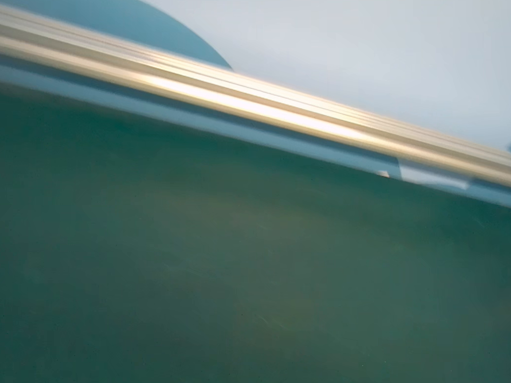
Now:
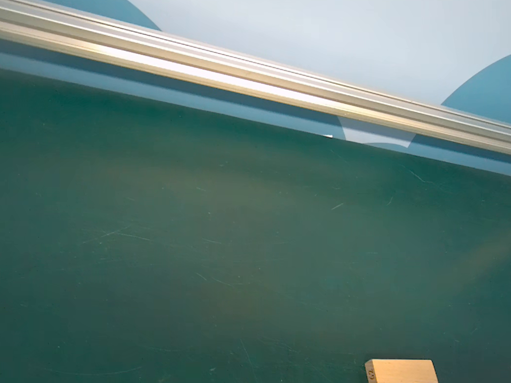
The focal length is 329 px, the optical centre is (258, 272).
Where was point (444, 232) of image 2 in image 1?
[507, 282]
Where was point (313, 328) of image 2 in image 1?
[376, 381]
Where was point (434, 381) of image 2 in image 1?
out of view
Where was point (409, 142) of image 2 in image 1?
[466, 185]
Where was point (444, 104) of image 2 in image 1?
[508, 149]
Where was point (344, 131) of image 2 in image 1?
[401, 170]
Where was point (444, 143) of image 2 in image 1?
[504, 187]
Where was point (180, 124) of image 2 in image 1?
[240, 158]
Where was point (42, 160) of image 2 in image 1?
[112, 190]
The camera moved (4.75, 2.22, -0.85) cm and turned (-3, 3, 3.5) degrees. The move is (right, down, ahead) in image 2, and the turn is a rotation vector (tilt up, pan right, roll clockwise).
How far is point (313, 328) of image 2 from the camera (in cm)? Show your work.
Same point in image 1: (376, 381)
Lens distortion: small, but non-square pixels can throw off triangulation
Depth by eye ~ 35.0 cm
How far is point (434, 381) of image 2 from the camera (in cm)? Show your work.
Same point in image 1: out of view, so can't triangulate
Depth by eye ~ 34.6 cm
